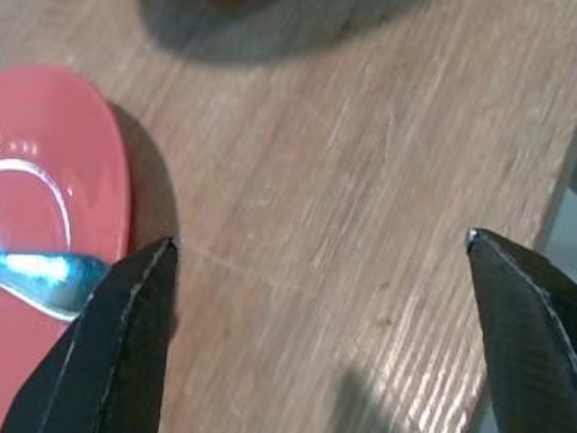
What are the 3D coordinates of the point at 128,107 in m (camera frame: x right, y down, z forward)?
(-0.060, -0.041, 0.238)

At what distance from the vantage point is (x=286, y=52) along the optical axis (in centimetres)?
21.3

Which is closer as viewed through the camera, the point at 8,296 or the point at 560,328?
the point at 560,328

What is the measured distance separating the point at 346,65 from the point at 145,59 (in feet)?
0.291

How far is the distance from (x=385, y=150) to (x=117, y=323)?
0.116m

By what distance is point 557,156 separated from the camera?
0.517 feet

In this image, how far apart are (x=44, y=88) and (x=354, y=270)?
5.31 inches

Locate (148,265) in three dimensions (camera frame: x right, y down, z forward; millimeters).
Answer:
(-21, 7, 95)

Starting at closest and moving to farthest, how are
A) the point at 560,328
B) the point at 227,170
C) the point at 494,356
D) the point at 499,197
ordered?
the point at 560,328 → the point at 494,356 → the point at 499,197 → the point at 227,170

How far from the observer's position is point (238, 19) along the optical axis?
231 millimetres

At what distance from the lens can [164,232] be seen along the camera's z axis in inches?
7.93

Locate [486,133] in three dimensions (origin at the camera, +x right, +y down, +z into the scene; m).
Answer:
(0.052, -0.022, 0.170)

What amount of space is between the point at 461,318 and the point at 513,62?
7.3 cm

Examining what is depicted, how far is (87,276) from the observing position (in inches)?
7.35

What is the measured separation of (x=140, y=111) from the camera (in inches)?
9.18

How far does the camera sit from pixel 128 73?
24.7cm

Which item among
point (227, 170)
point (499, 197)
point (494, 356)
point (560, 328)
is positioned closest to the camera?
point (560, 328)

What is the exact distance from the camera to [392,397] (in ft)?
0.497

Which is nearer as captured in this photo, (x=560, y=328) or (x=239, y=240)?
(x=560, y=328)

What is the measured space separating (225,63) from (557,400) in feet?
0.569

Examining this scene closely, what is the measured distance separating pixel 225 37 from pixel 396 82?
73mm

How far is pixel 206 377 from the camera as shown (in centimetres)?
17.3
